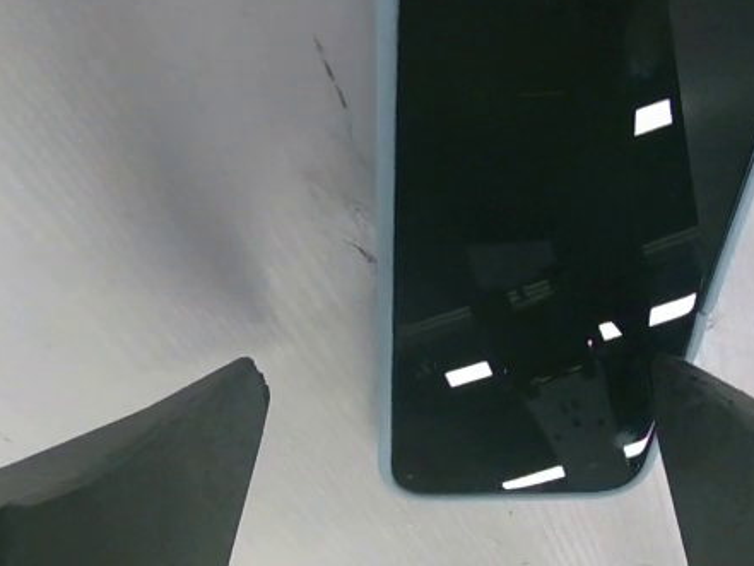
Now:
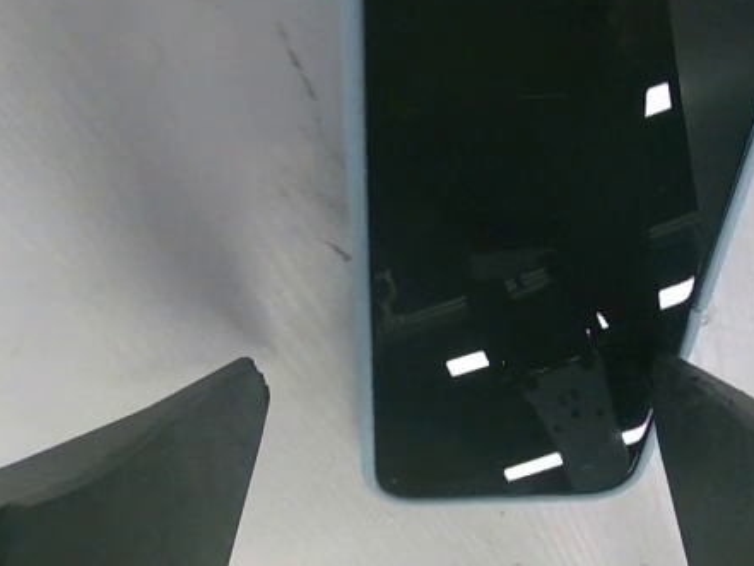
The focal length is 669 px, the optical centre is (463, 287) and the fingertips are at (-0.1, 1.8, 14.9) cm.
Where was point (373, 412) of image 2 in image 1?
[391, 409]
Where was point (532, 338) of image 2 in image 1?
[534, 347]
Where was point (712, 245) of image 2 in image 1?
[715, 256]
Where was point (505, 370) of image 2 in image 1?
[507, 378]
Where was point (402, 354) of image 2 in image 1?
[421, 353]
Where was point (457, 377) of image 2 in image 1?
[457, 387]
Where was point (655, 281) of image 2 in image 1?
[654, 296]
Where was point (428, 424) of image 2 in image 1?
[441, 423]
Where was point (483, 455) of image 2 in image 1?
[491, 454]
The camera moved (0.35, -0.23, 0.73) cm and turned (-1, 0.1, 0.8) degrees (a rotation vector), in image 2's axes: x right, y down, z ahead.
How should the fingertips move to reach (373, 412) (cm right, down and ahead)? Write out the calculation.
Same point in image 1: (391, 409)
Lens distortion: small
Corrected for the turn = (391, 409) rotated by (1, -0.1, -0.8) degrees = (392, 398)
Shift in x = 392 - 373 = 19 px
Pixels from centre = 392 - 463 = -71 px
Depth = (focal length * move right - pixels from centre * move ahead) / shift = (669 * 0.35 - (-71) * 0.73) / 19 = (234.15 - (-51.83)) / 19 = 285.98 / 19 = 15.1 cm
Right of the camera = (x - centre x) * depth / focal length = (373 - 463) * 15.1 / 669 = -2.0 cm
Down from the camera = (y - centre y) * depth / focal length = (412 - 287) * 15.1 / 669 = 2.8 cm
Offset = (right, down, depth) - fingertips = (-2.0, 2.8, 15.1) - (-0.1, 1.8, 14.9) = (-1.9, 1.0, 0.2) cm
Is that point where the fingertips would close? yes
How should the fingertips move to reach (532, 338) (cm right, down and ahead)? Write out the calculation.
Same point in image 1: (534, 347)
Lens distortion: small
Corrected for the turn = (534, 347) rotated by (1, -0.1, -0.8) degrees = (533, 334)
Shift in y = 334 - 338 = -4 px, too small to triangulate
Estimated depth ≈ 14.8 cm
Right of the camera = (x - centre x) * depth / focal length = (532 - 463) * 14.8 / 669 = 1.5 cm
Down from the camera = (y - centre y) * depth / focal length = (338 - 287) * 14.8 / 669 = 1.1 cm
Offset = (right, down, depth) - fingertips = (1.5, 1.1, 14.8) - (-0.1, 1.8, 14.9) = (1.6, -0.7, -0.1) cm
Is that point where the fingertips would close? yes
